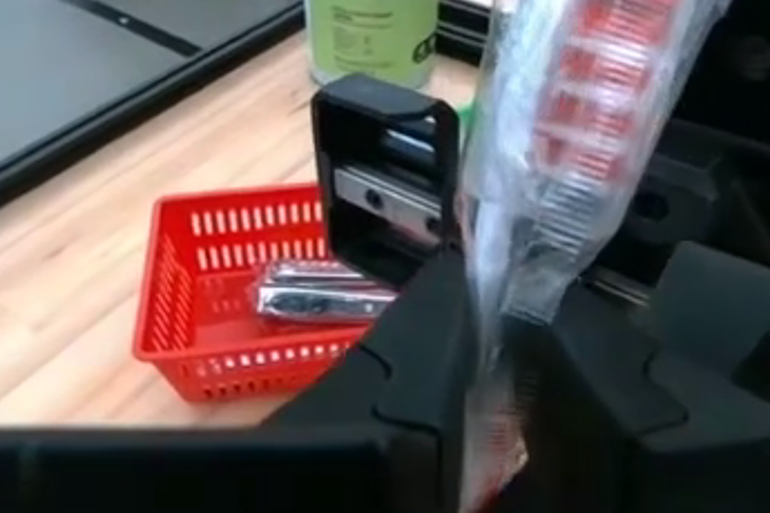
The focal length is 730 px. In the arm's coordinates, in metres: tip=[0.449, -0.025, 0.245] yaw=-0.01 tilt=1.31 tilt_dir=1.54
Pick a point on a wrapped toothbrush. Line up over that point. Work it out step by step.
Wrapped toothbrush: at (563, 94)
Where the gripper would land: (490, 293)
Offset right in the image: about 0.004 m
Offset up in the image: about 0.001 m
Image right, in the arm's axes = (cos(yaw), sin(yaw)) = (cos(-0.01), sin(-0.01)) = (1.000, -0.010)
Image up, in the arm's axes = (-sin(yaw), cos(yaw)) = (0.010, 1.000)
Move = offset right * image right + offset up * image up = 0.004 * (1.000, -0.010) + 0.001 * (0.010, 1.000) = (0.004, 0.001) m
New position = tip + move = (0.449, -0.025) + (0.004, 0.001) = (0.453, -0.024) m
Distance to move = sqrt(0.004^2 + 0.001^2) = 0.004 m
Lined up before the move (within 0.02 m)? 0.004 < 0.02, so yes
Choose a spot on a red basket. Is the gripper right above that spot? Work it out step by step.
Red basket: at (239, 284)
Where the gripper would land: (490, 293)
Offset right in the image: about -0.097 m
Offset up in the image: about 0.228 m
Image right, in the arm's axes = (cos(yaw), sin(yaw)) = (cos(-0.01), sin(-0.01)) = (1.000, -0.010)
Image up, in the arm's axes = (-sin(yaw), cos(yaw)) = (0.010, 1.000)
Move = offset right * image right + offset up * image up = -0.097 * (1.000, -0.010) + 0.228 * (0.010, 1.000) = (-0.095, 0.229) m
New position = tip + move = (0.449, -0.025) + (-0.095, 0.229) = (0.354, 0.204) m
Distance to move = sqrt((-0.095)^2 + 0.229^2) = 0.248 m
Lined up (within 0.02 m)? 0.248 >= 0.02, so no
